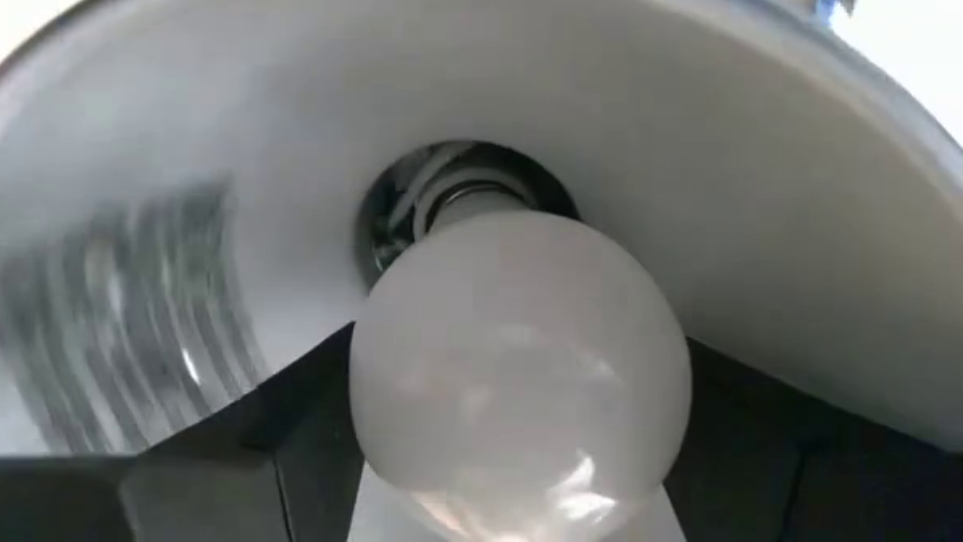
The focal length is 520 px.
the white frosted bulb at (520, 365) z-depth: 69 mm
